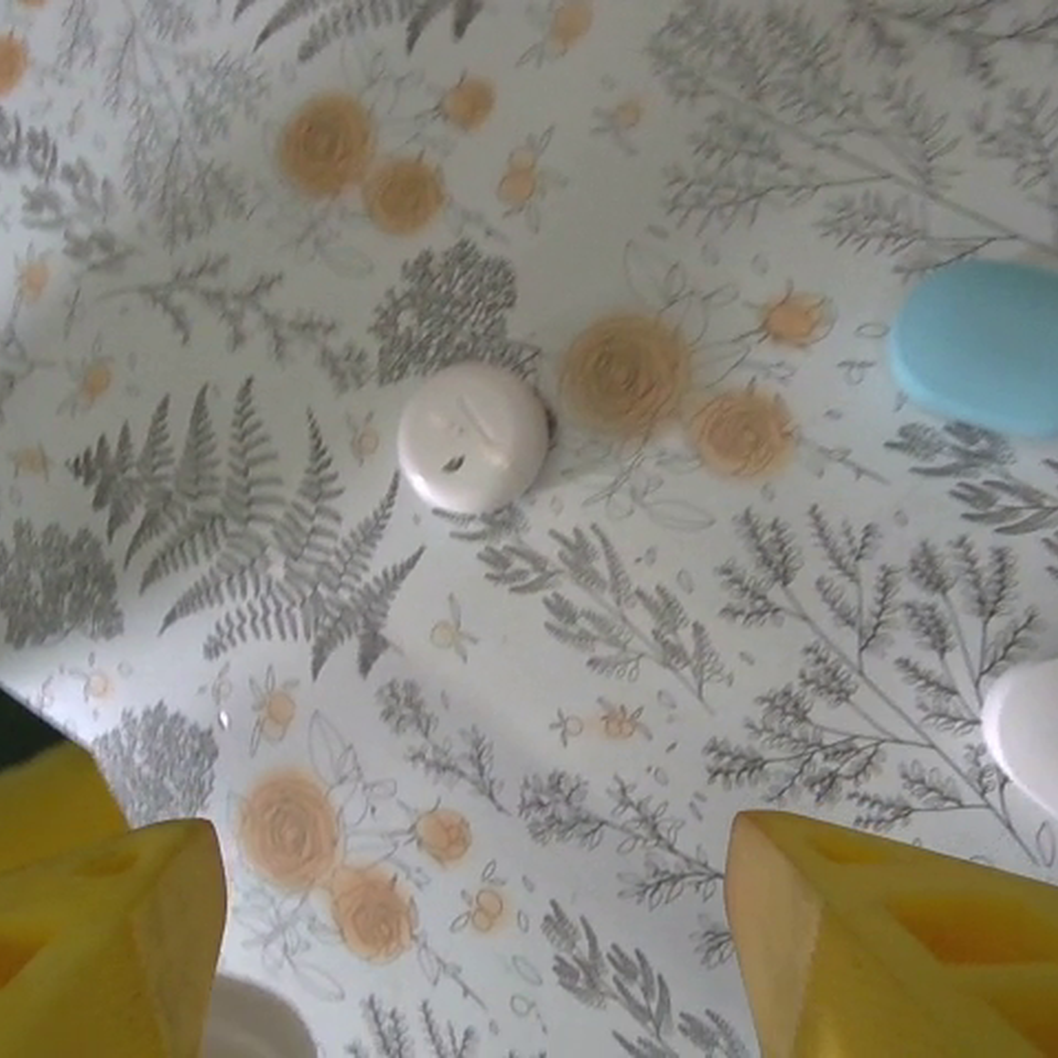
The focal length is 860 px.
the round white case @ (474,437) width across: 1.9 inches
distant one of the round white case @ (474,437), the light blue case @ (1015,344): the round white case
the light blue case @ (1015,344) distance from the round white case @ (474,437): 5.9 inches
